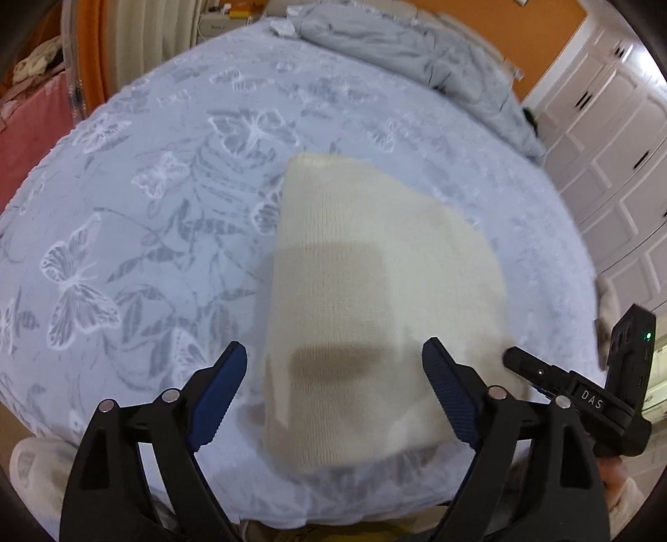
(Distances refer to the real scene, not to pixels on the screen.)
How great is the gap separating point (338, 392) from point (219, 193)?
0.222 m

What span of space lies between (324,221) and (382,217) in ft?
0.165

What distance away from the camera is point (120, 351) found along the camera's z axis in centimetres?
14.4

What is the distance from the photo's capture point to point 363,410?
13.0 centimetres

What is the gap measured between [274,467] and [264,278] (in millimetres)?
158

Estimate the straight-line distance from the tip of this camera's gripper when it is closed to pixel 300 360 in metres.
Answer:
0.024

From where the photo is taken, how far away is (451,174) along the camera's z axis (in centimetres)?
43.8

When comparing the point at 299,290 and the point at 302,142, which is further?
the point at 302,142

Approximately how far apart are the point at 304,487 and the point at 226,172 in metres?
0.317

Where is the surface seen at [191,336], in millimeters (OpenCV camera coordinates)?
(-110, 51, 174)

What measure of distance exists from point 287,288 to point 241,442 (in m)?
0.121

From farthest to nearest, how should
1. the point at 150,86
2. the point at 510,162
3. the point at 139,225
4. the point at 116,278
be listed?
the point at 510,162 > the point at 150,86 > the point at 139,225 > the point at 116,278

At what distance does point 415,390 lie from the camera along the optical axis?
145 mm

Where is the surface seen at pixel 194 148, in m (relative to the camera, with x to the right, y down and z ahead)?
(-0.173, -0.153, 0.259)

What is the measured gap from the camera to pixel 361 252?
6.78 inches

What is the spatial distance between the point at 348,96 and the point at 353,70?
0.280 m

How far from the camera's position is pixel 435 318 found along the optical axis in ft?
0.572

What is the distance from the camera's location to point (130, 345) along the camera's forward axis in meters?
0.151

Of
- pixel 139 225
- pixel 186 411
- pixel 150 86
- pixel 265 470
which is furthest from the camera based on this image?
pixel 150 86

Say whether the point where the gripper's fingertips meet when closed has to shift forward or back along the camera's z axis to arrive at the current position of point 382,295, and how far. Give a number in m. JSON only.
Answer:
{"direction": "forward", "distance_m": 0.031}

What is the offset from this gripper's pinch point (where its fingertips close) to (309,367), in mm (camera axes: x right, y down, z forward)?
(-13, 18, 4)

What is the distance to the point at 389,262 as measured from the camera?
17.8cm

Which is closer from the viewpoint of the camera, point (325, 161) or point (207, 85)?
point (325, 161)

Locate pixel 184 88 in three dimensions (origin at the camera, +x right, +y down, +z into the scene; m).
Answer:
(-0.273, -0.337, 0.322)

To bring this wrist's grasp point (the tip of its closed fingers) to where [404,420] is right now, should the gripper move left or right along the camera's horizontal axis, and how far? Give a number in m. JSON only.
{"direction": "right", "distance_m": 0.045}

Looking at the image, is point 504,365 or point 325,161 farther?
point 325,161

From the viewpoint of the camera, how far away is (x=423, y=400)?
0.477 ft
